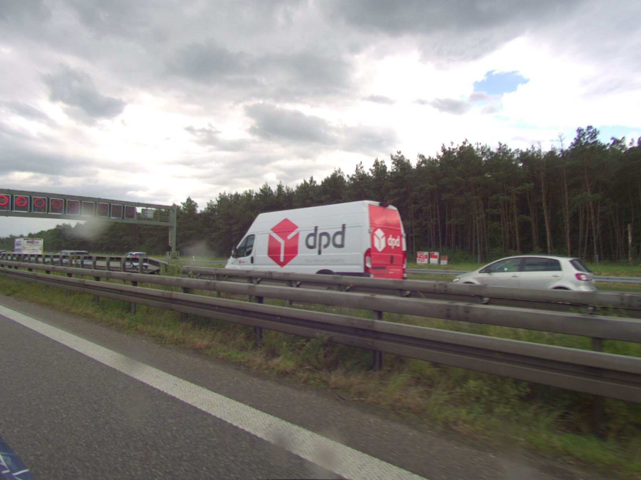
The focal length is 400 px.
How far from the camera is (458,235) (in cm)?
853

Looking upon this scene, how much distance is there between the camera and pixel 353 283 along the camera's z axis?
7.98 m

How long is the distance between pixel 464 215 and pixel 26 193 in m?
54.1

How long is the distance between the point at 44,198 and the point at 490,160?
55.5 metres

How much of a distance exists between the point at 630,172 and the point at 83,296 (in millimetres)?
50008

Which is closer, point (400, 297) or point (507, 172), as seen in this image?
point (400, 297)

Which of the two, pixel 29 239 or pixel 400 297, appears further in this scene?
pixel 29 239

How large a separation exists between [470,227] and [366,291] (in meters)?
2.68

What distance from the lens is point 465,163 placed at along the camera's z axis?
49.6m

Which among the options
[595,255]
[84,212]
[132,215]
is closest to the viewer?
[595,255]

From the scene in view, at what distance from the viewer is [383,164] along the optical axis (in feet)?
175

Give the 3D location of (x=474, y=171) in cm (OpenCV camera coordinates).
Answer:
(1696, -730, 4465)

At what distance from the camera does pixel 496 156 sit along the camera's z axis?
4552 centimetres

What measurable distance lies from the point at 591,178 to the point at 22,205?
64090 millimetres

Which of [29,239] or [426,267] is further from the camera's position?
[29,239]

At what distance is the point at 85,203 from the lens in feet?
169

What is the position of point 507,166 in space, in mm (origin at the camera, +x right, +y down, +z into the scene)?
(20400, -7810, 44347)

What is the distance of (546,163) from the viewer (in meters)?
46.8

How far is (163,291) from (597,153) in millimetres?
41377

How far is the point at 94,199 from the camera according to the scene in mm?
52393

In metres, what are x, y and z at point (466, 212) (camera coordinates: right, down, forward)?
(3.04, -0.56, 8.45)

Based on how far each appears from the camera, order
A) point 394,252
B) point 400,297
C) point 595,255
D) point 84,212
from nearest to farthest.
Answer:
point 400,297, point 394,252, point 595,255, point 84,212

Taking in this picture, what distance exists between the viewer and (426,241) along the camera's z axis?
29.2ft
